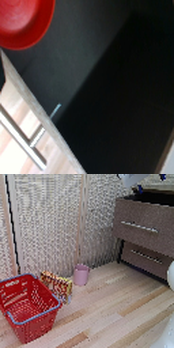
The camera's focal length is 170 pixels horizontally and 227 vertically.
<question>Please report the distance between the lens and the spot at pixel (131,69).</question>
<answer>15.0 inches</answer>
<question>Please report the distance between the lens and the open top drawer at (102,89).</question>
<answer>15.0 inches</answer>
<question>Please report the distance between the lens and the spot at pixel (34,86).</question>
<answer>12.2 inches</answer>
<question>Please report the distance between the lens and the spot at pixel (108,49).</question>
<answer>15.6 inches</answer>
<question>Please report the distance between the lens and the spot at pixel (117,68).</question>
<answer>15.8 inches</answer>
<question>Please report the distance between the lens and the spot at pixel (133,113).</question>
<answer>12.5 inches</answer>
